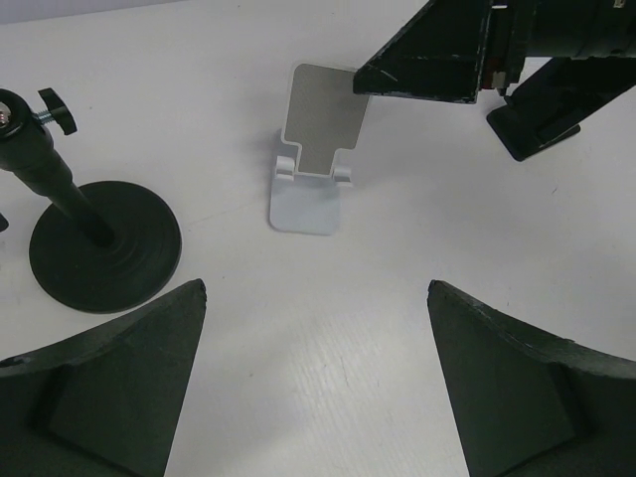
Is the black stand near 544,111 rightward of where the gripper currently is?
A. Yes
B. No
A
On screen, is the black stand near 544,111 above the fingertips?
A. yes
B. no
A
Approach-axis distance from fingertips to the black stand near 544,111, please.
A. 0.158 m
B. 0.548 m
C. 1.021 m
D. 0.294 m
D
